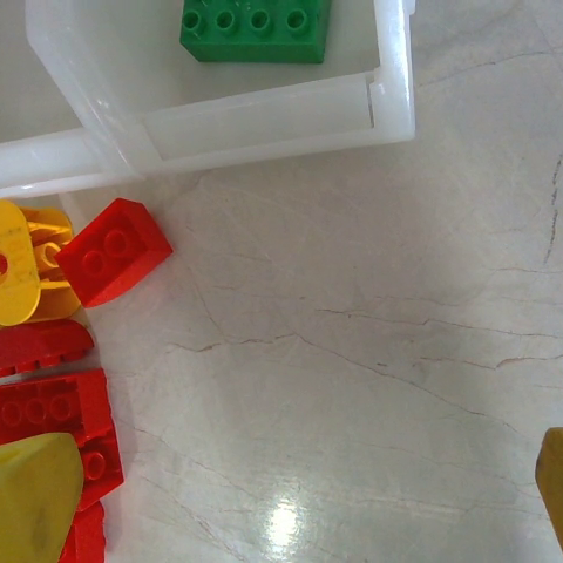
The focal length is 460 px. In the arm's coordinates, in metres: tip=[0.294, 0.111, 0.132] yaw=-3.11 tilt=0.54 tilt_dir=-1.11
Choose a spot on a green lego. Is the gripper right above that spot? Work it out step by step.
Green lego: at (221, 29)
Spot straight below the gripper: (371, 367)
Offset right in the image ≈ -0.058 m
Offset up in the image ≈ 0.149 m
Image right, in the arm's axes = (cos(yaw), sin(yaw)) = (cos(-3.11), sin(-3.11)) = (-1.000, -0.032)
Image up, in the arm's axes = (-sin(yaw), cos(yaw)) = (0.032, -1.000)
Move = offset right × image right + offset up × image up = -0.058 × (-1.000, -0.032) + 0.149 × (0.032, -1.000) = (0.063, -0.147) m
Goal = tip + move = (0.294, 0.111) + (0.063, -0.147) = (0.357, -0.036) m
Length of the move = √(0.063² + (-0.147)²) = 0.160 m
Lined up (within 0.02 m)? 0.160 ≥ 0.02, so no
